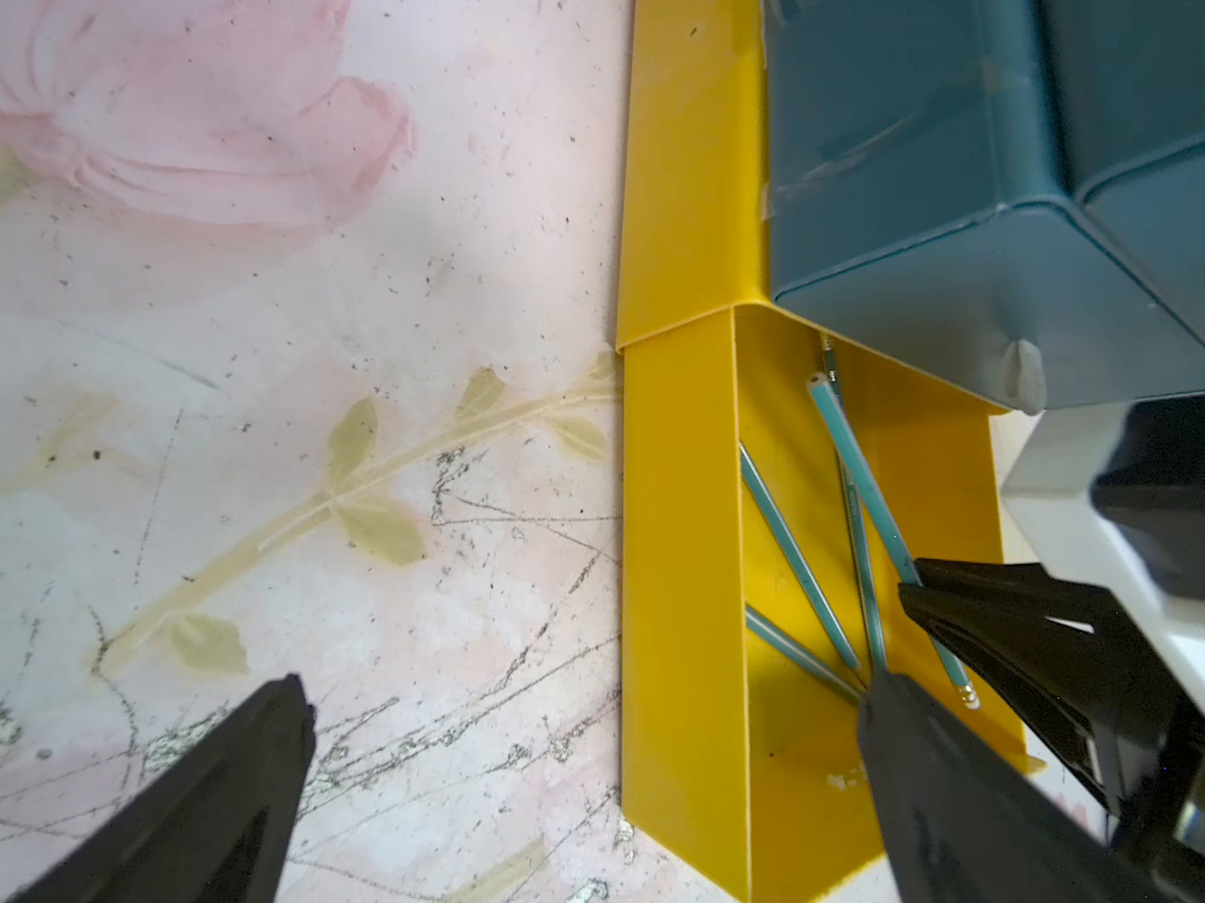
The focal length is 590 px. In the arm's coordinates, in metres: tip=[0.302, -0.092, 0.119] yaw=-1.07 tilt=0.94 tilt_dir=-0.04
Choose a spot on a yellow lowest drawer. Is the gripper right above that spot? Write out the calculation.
Yellow lowest drawer: at (742, 763)
Spot straight below the gripper: (388, 649)
Offset right in the image ≈ 0.084 m
Offset up in the image ≈ -0.029 m
Image right, in the arm's axes = (cos(yaw), sin(yaw)) = (cos(-1.07), sin(-1.07)) = (0.480, -0.877)
Image up, in the arm's axes = (-sin(yaw), cos(yaw)) = (0.877, 0.480)
Move = offset right × image right + offset up × image up = 0.084 × (0.480, -0.877) + (-0.029) × (0.877, 0.480) = (0.015, -0.088) m
Goal = tip + move = (0.302, -0.092) + (0.015, -0.088) = (0.317, -0.180) m
Length of the move = √(0.015² + (-0.088)²) = 0.089 m
Lined up (within 0.02 m)? 0.089 ≥ 0.02, so no
